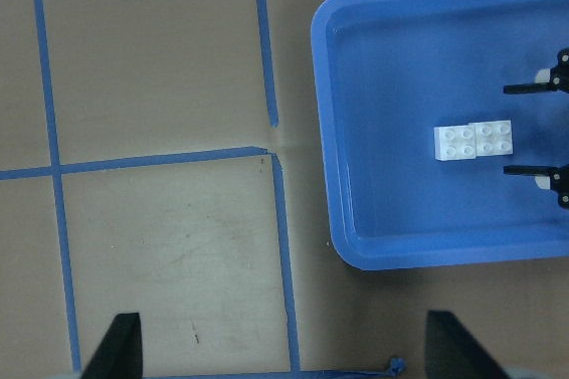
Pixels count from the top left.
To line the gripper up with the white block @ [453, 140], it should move 7 inches to the right and 1 inch up.
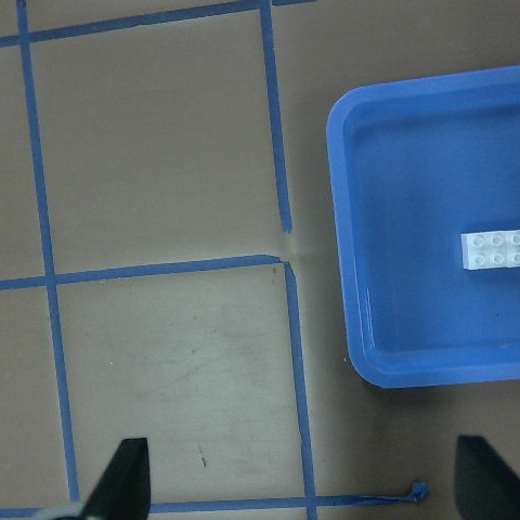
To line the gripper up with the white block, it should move 8 inches to the right and 1 inch up.
